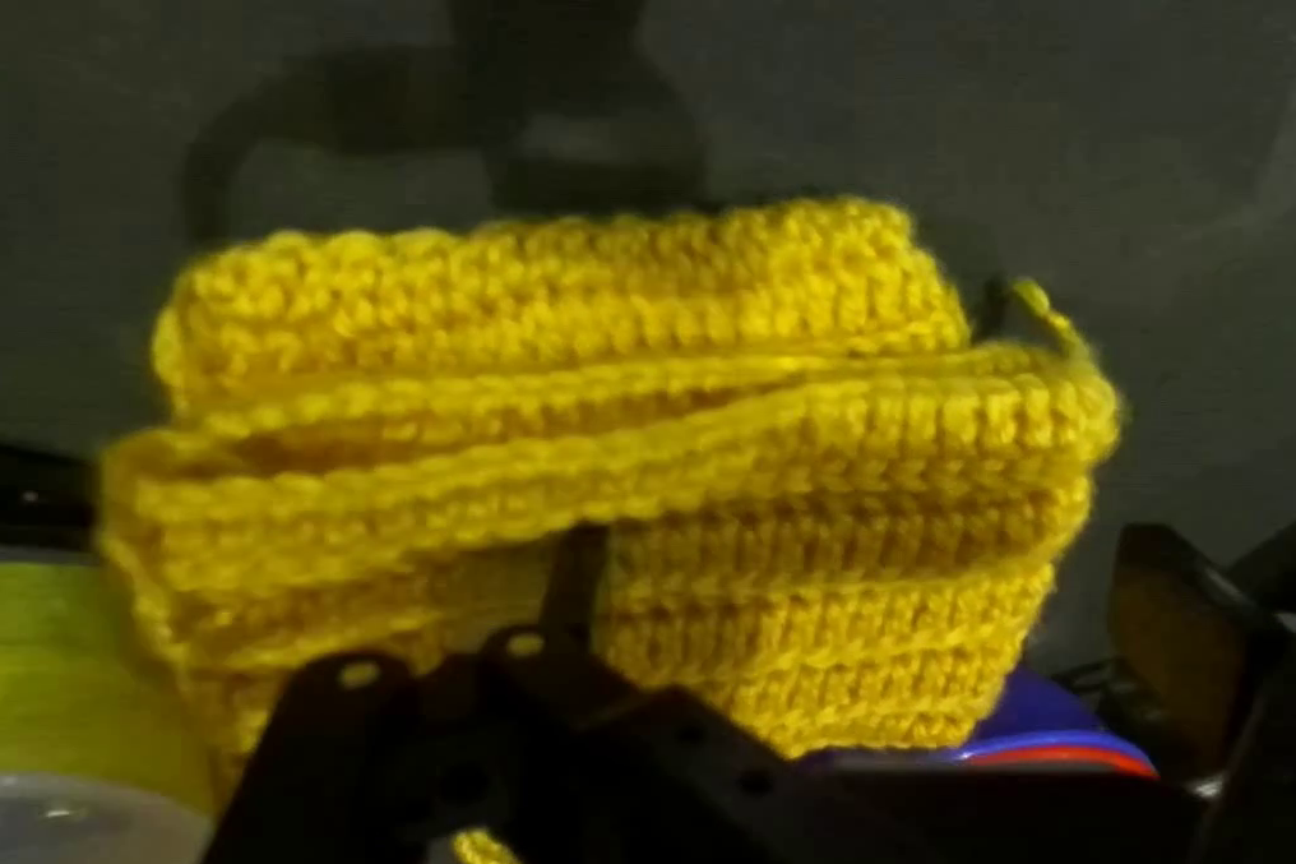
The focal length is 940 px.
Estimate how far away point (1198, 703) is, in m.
0.135
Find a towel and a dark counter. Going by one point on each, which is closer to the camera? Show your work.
Towel: at (589, 474), depth ≈ 13.9 cm
Dark counter: at (1152, 128), depth ≈ 17.3 cm
Compare the depths: 13.9 < 17.3
Answer: towel
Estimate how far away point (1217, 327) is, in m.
0.212
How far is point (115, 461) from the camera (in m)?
0.131
